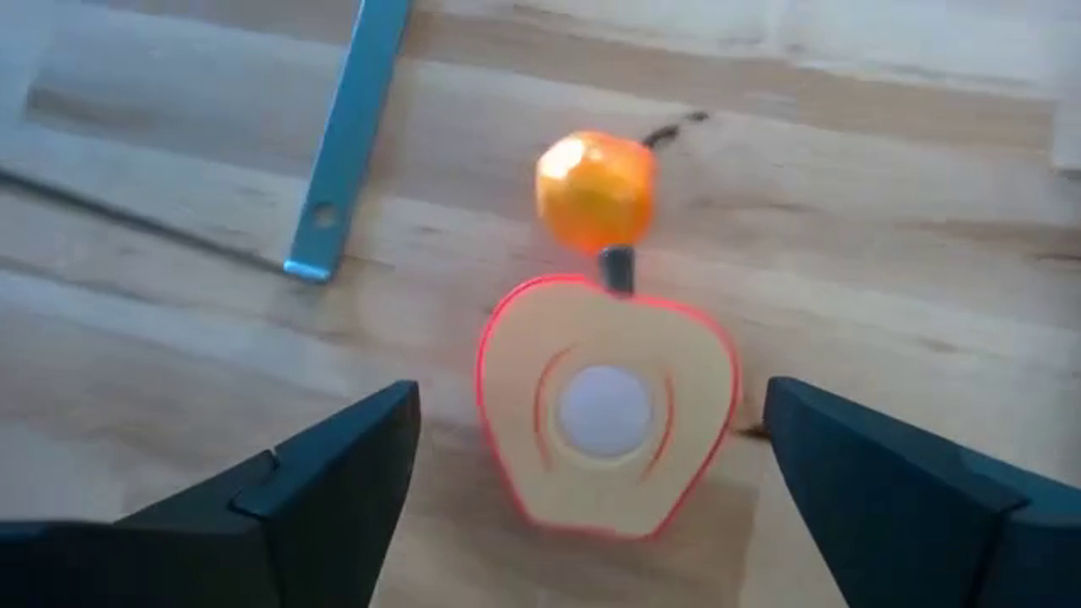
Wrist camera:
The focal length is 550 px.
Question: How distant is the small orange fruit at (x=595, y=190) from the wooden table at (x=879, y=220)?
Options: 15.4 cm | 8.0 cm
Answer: 8.0 cm

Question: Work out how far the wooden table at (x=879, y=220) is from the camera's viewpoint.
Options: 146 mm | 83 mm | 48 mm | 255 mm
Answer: 146 mm

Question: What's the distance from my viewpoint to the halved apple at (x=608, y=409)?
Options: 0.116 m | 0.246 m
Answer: 0.116 m

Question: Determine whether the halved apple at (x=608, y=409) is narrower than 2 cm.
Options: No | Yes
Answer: No

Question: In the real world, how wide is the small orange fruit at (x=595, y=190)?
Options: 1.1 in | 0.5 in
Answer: 1.1 in

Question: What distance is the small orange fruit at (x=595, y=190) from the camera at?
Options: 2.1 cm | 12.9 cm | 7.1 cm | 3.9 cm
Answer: 12.9 cm

